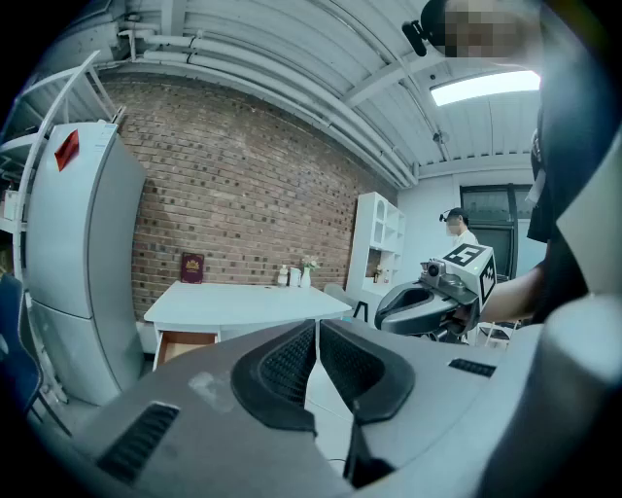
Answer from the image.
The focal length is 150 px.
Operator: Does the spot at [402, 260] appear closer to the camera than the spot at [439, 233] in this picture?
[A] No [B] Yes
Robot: A
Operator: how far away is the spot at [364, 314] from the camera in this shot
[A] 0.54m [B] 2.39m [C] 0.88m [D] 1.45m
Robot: D
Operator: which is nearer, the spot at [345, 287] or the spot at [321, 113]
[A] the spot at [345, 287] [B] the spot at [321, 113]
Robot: B
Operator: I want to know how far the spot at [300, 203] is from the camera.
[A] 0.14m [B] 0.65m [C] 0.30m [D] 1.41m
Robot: D
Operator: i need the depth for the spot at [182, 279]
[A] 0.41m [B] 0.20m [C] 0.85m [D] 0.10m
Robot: C
